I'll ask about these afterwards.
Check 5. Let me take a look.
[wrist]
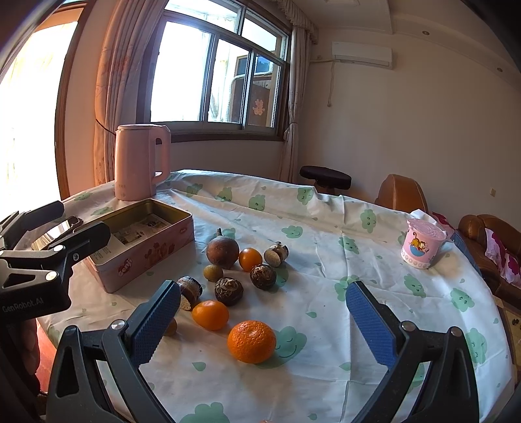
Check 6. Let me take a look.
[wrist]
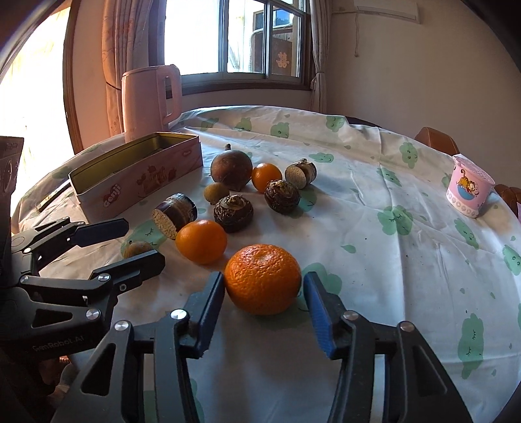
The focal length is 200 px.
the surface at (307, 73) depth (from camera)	1.792 m
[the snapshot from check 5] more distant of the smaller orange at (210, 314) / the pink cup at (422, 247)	the pink cup
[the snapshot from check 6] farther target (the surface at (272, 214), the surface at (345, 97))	the surface at (345, 97)
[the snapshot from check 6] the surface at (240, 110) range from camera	0.445 m
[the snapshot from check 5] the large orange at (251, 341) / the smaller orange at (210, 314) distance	0.057 m
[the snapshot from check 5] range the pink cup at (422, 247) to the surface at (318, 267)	0.241 m
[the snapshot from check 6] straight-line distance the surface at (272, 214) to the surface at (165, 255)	0.109 m
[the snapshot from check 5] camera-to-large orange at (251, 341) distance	0.156 m
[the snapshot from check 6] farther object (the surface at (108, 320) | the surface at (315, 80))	the surface at (315, 80)
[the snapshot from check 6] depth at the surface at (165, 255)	0.154 m
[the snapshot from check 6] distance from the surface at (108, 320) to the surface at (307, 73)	2.561 m
